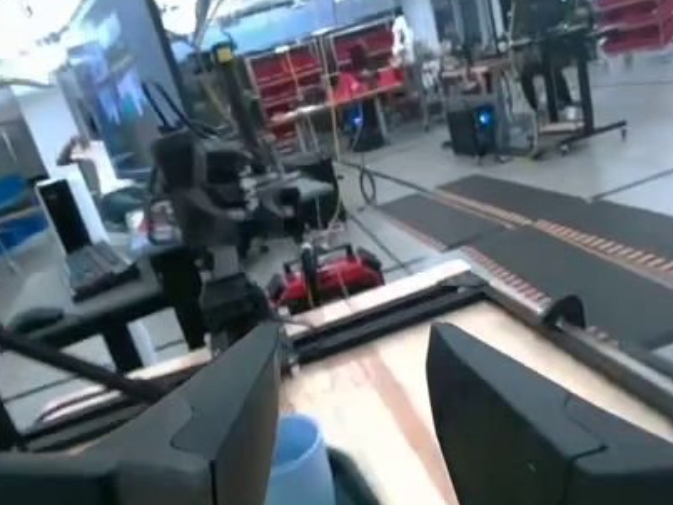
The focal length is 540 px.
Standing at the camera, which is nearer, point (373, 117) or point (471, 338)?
point (471, 338)

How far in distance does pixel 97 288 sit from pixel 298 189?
82.8cm

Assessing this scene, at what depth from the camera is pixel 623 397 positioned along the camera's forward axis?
58.1 centimetres

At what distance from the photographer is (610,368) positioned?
619 mm

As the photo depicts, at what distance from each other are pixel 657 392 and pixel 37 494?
2.089ft

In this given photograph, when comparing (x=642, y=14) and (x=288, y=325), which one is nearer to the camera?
(x=288, y=325)

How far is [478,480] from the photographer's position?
82 mm

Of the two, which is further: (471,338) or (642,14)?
(642,14)

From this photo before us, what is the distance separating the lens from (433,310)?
2.885ft

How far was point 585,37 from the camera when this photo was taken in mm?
5246

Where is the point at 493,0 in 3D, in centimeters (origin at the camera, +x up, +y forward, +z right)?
(247.2, 544.4, 153.4)

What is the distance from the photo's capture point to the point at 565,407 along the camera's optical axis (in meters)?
0.07

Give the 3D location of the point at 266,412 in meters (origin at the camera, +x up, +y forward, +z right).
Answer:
(-0.025, 0.086, -0.011)

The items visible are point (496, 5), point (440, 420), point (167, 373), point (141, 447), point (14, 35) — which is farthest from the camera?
point (496, 5)

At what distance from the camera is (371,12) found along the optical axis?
541.9cm

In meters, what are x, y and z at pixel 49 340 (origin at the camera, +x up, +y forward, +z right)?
(-0.193, 1.148, -0.631)

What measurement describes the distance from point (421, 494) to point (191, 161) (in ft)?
1.46

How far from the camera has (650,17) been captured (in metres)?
5.65

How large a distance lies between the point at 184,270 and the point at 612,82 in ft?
20.34

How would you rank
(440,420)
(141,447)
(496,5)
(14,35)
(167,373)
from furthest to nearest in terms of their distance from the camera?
(496,5) > (14,35) > (167,373) > (440,420) > (141,447)

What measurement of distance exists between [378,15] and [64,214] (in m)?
4.36

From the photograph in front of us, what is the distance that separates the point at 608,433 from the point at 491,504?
22 millimetres

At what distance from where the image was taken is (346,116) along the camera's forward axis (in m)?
5.66
